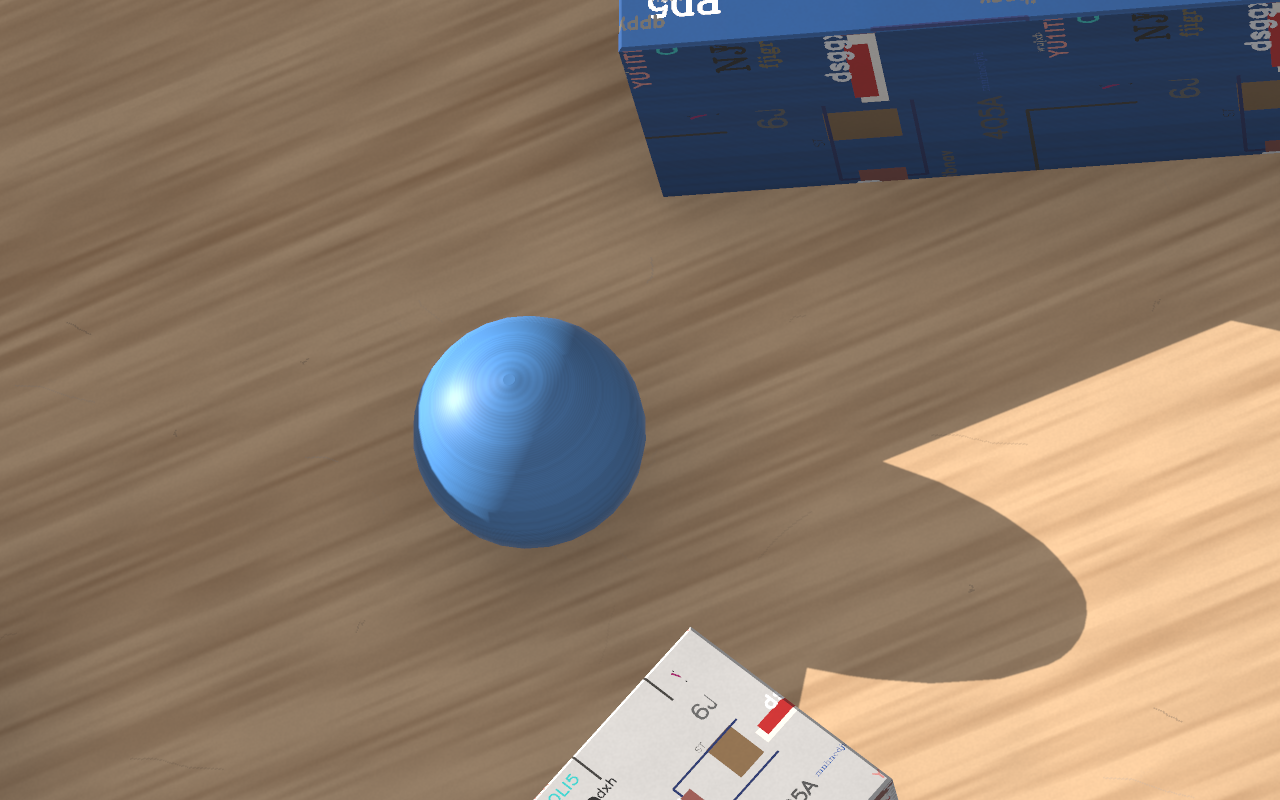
What distance separates the ball at (529, 432) from the camera?
Answer: 4.1 ft
Is the gap between the camera and the point at (741, 101) smaller than 3 ft? Yes or no?
Answer: No
Camera-to-point at (1239, 348) range?
Answer: 4.2 ft
I'd like the distance from the camera to the point at (1233, 493).
Answer: 4.1 ft
Under 9 ft from the camera, the point at (761, 299)? Yes or no?
Answer: Yes
Let me know the depth of the point at (569, 772).
Answer: 3.8 ft
